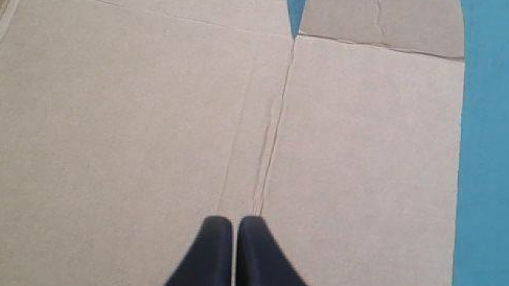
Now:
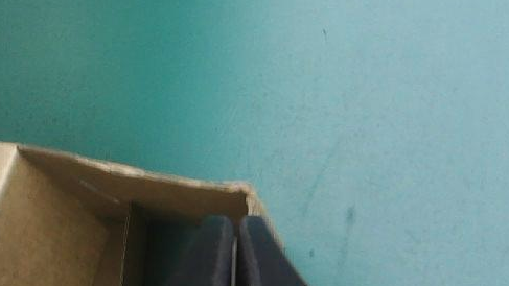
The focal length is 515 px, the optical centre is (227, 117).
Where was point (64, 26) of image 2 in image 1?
out of view
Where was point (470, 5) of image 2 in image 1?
out of view
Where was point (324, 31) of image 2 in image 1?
out of view
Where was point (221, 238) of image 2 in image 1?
on the gripper
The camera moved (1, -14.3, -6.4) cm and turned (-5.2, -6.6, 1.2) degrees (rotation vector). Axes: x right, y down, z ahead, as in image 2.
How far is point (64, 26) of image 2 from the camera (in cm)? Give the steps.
Match in image 1: out of view, so can't triangulate
Depth ≈ 46.6 cm
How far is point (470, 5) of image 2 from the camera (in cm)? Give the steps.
Match in image 1: out of view, so can't triangulate
Depth ≈ 40.6 cm
